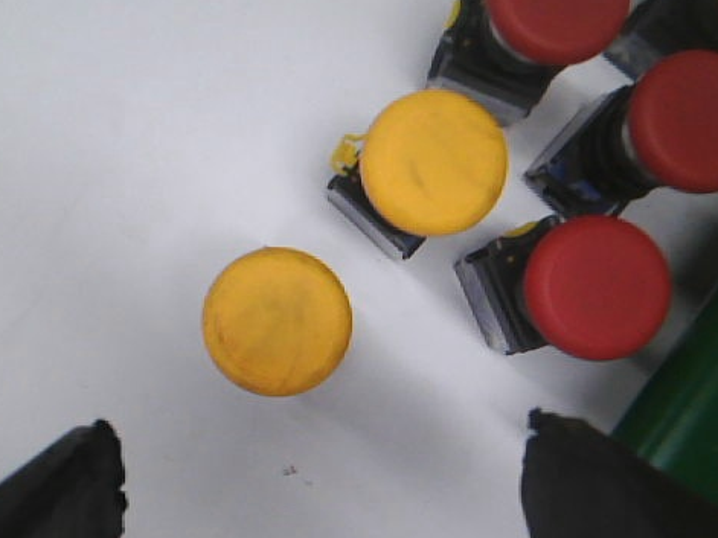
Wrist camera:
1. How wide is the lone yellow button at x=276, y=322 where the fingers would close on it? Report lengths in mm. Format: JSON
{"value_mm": 39}
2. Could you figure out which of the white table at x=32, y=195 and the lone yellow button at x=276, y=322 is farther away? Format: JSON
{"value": "white table"}
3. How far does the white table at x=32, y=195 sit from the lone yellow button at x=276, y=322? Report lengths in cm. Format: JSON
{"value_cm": 11.6}
